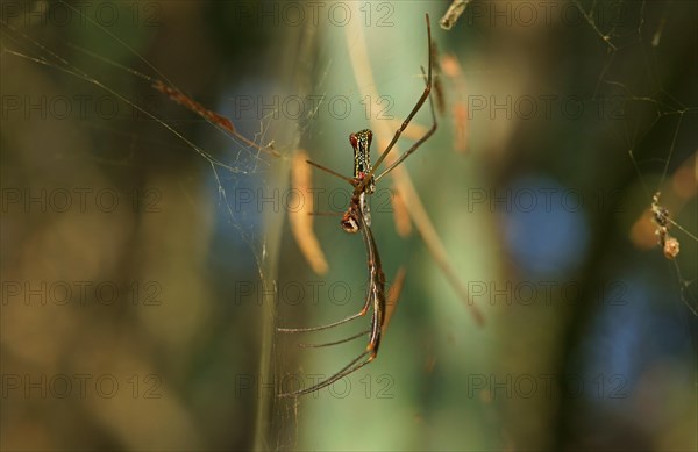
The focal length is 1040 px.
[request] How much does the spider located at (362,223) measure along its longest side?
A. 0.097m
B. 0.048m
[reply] A. 0.097m
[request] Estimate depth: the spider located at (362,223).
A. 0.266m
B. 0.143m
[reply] A. 0.266m
